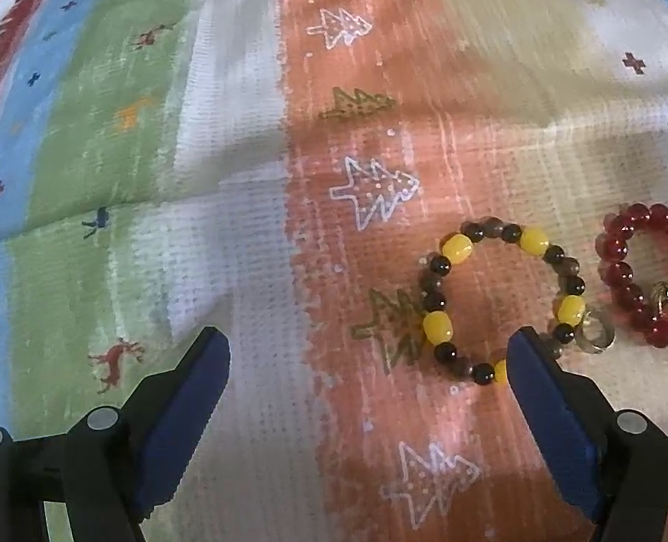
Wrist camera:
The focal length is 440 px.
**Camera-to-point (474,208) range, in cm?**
20.4 cm.

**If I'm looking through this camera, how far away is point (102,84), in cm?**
26.8 cm.

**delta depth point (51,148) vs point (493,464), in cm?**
9.1 cm.

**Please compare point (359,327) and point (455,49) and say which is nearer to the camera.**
Point (359,327).

